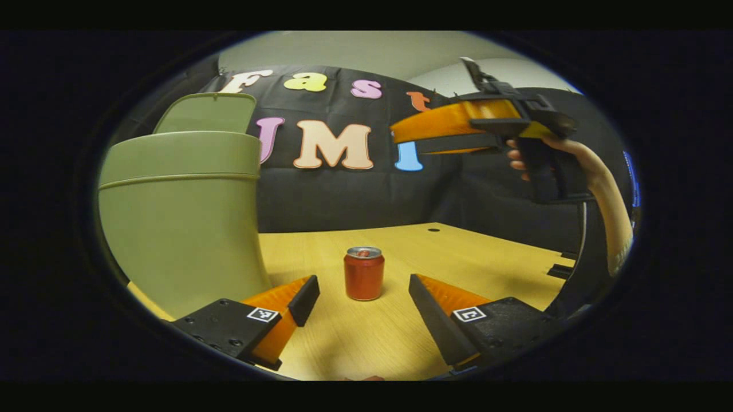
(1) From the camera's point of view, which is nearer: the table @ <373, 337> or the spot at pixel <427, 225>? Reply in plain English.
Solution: Of the table @ <373, 337> and the spot at pixel <427, 225>, nearest the camera position is the table @ <373, 337>.
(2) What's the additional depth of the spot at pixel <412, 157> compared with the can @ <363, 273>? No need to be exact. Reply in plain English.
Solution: With the can @ <363, 273> set to zero depth, the spot at pixel <412, 157> sits at 64 cm.
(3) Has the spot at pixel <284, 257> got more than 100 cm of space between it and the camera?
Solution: no
